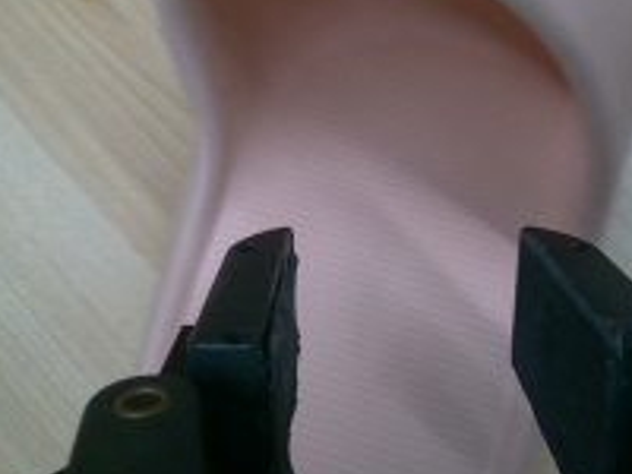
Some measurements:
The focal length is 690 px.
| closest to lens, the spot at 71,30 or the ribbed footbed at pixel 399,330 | ribbed footbed at pixel 399,330 |
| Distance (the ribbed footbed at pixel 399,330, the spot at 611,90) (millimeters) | 62 |
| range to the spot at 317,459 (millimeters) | 138 |
